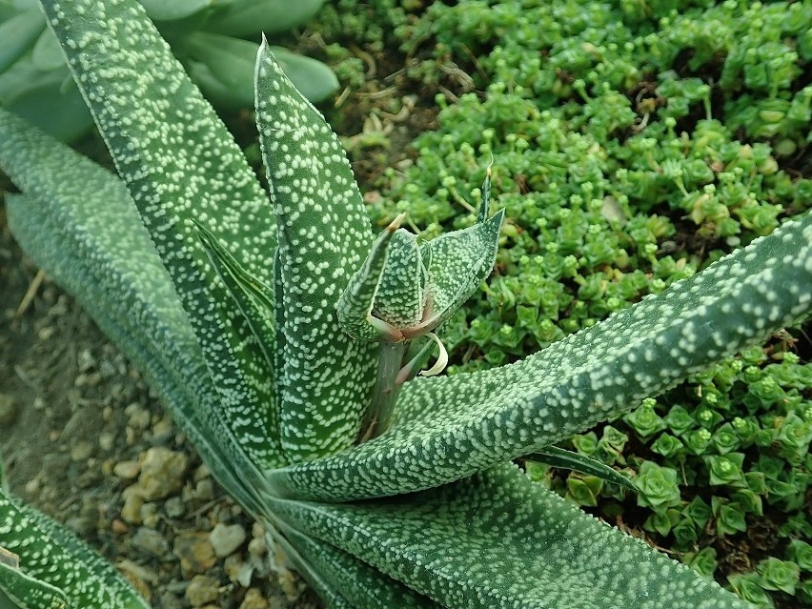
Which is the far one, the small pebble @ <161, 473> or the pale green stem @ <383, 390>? the small pebble
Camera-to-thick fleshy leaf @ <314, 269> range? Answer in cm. 29.3 cm
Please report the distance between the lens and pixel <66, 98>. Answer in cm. 42.5 cm
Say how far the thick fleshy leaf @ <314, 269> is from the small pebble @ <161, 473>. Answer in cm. 15.2 cm
